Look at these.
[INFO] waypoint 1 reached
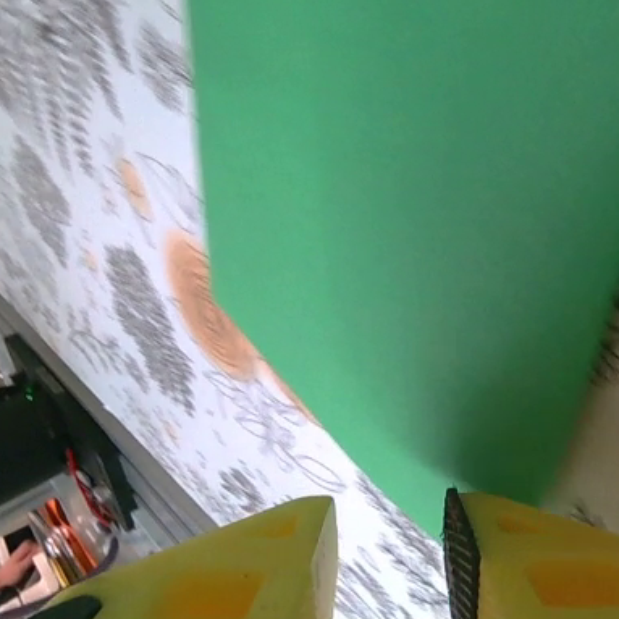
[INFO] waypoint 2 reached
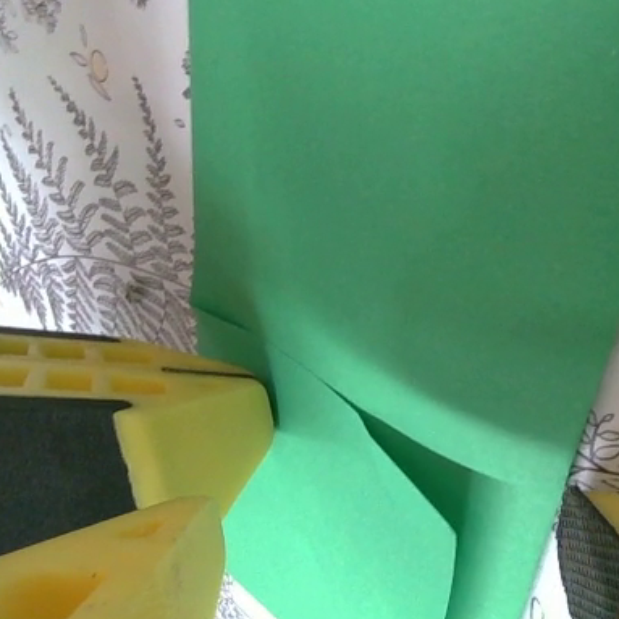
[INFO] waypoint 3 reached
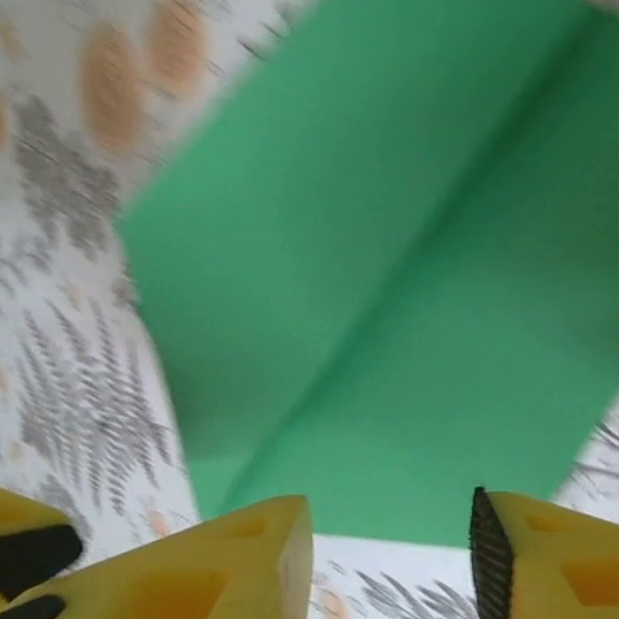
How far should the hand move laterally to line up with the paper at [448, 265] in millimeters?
right 12 mm

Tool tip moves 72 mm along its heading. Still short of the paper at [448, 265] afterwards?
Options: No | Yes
No

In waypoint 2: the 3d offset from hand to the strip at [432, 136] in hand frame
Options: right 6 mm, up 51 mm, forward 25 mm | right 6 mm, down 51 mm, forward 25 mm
right 6 mm, up 51 mm, forward 25 mm

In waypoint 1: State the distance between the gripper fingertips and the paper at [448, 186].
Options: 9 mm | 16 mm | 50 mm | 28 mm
50 mm

